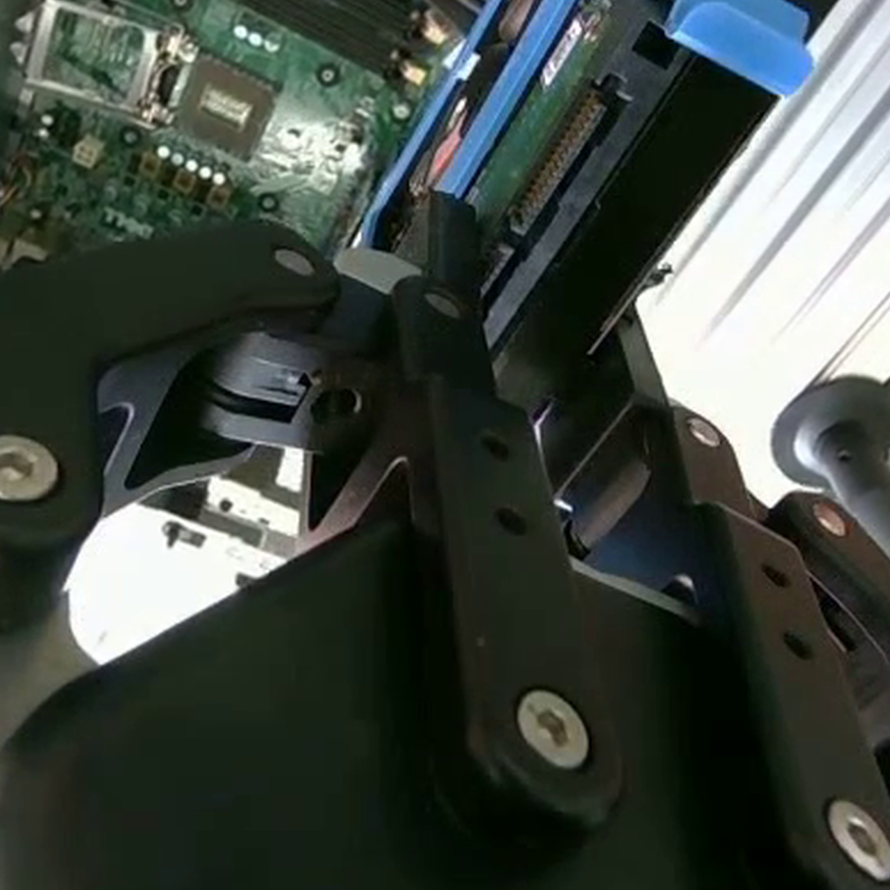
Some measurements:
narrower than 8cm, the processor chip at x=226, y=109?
Yes
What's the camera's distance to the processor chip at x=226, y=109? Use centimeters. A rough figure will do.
44
